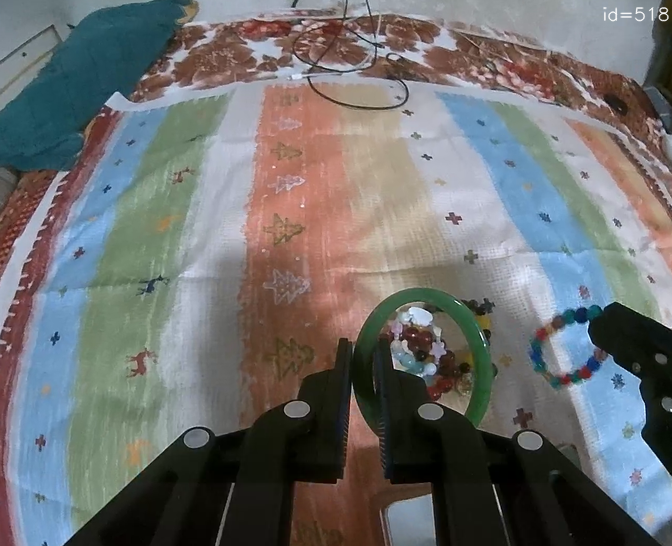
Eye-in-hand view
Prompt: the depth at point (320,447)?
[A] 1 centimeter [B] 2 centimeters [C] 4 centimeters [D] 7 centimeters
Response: [D] 7 centimeters

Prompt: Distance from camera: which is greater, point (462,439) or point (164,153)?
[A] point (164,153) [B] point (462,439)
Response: [A] point (164,153)

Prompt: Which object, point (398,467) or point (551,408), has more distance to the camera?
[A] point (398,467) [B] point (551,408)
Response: [B] point (551,408)

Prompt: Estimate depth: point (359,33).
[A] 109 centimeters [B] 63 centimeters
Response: [B] 63 centimeters

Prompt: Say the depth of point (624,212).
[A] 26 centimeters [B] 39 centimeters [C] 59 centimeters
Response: [B] 39 centimeters

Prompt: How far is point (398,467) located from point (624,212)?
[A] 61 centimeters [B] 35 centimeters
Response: [A] 61 centimeters

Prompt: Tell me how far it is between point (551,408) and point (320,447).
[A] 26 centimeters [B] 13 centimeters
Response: [A] 26 centimeters

